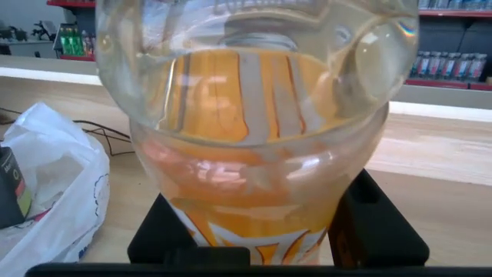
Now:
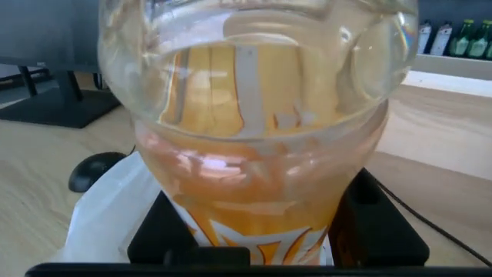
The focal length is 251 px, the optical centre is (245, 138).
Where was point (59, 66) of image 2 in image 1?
out of view
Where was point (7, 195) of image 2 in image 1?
out of view
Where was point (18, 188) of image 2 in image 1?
out of view
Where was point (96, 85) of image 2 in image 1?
out of view
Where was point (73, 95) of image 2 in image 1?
out of view
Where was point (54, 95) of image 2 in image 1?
out of view
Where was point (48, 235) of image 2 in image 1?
out of view
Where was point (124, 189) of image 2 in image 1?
out of view
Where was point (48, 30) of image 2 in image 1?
out of view
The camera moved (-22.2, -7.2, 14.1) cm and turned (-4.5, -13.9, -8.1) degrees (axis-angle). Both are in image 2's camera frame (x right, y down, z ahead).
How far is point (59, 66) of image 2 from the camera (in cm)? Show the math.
Same point in image 1: out of view, so can't triangulate
Estimated depth ≈ 53.5 cm
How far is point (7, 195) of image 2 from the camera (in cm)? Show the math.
Same point in image 1: out of view, so can't triangulate
Estimated depth ≈ 38.1 cm
